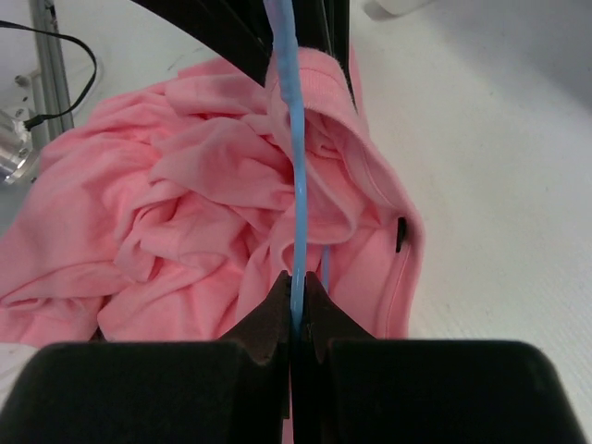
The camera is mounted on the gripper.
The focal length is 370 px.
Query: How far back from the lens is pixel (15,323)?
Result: 264 mm
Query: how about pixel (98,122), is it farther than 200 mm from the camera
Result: yes
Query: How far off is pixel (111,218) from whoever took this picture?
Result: 252 mm
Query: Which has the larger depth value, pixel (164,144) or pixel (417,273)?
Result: pixel (164,144)
